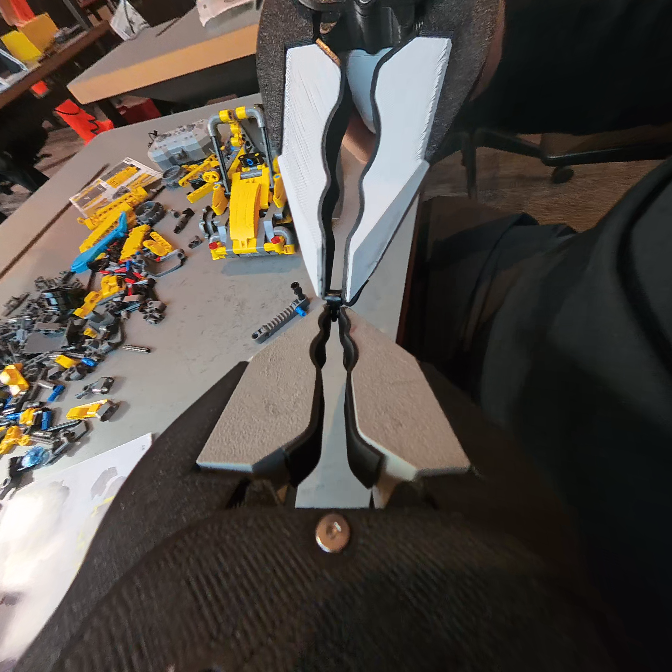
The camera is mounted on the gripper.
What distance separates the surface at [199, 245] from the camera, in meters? It's 0.321 m away.
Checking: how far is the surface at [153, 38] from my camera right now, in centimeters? Somewhere near 59.9 cm.
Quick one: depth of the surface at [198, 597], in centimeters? It's roughly 4.3 cm from the lens.
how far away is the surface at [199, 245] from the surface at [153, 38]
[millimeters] 640 mm
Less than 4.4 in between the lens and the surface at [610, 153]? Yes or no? No
